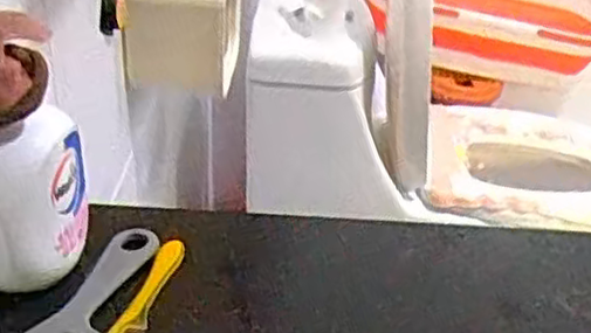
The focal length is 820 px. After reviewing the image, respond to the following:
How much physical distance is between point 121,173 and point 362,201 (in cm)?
39.4

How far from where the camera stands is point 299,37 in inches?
48.84

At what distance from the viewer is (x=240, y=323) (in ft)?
1.768

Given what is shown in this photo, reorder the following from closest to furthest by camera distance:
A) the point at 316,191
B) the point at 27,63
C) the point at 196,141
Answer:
the point at 27,63, the point at 196,141, the point at 316,191

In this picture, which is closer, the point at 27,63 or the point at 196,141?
the point at 27,63

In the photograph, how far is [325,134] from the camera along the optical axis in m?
1.242

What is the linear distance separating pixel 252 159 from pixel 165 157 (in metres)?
0.157

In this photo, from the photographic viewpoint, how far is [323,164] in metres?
1.258

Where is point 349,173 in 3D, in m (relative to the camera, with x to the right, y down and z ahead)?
(0.083, 0.011, 1.273)

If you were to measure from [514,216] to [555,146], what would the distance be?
291mm

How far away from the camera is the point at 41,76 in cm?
47.3

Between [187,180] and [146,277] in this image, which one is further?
[187,180]

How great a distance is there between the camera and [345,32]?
1278mm

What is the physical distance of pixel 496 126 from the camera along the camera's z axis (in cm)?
148.6

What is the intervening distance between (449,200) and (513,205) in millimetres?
103

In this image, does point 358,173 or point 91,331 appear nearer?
point 91,331

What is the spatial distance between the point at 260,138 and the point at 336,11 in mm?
231

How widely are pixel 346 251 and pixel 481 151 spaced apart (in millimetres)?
1022

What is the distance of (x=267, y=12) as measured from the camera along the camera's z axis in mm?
1304

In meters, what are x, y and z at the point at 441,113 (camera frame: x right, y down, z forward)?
(0.249, -0.089, 1.404)

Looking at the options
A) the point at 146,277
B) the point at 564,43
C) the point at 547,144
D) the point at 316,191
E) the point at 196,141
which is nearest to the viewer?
the point at 146,277

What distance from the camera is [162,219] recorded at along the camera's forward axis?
1.913ft

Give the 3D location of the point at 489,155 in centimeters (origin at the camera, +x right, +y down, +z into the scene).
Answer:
(36.4, -2.0, 154.5)
